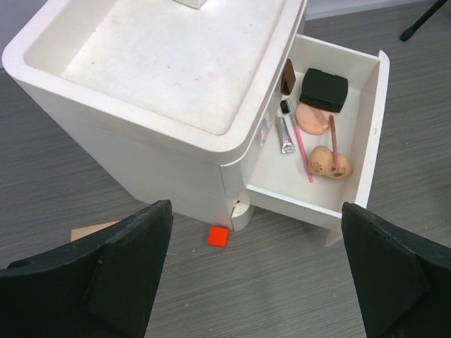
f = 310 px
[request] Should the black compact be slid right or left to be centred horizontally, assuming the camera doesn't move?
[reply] Left
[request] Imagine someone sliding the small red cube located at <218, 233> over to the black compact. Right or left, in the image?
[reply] Right
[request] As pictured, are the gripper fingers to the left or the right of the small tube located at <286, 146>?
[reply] Left
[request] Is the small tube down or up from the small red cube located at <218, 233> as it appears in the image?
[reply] Up
